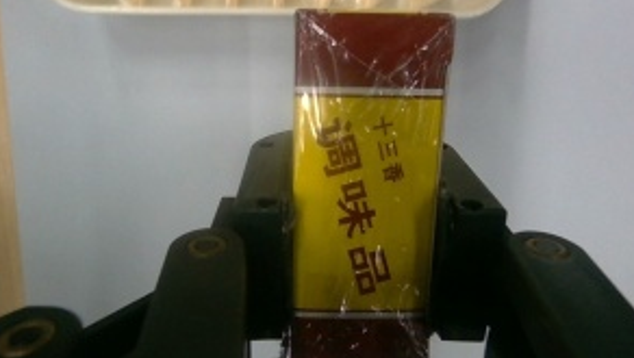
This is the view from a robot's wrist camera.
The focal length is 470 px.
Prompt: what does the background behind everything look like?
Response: it's a plain, pale bluish-grey surface.

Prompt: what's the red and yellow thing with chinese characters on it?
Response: a box of thirteen-spice seasoning

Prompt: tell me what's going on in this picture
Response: a dark gripper is holding a shiny wrapped red and yellow box with chinese writing, with the edge of something cream-coloured at the top.

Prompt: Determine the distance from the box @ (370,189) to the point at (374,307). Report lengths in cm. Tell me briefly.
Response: The distance from the box @ (370,189) to the point at (374,307) is 2.1 cm.

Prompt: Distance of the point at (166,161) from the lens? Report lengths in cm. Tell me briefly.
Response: From the viewpoint of this photo, the point at (166,161) is 27.9 cm away.

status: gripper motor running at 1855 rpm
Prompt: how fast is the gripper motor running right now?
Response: 1855 rpm

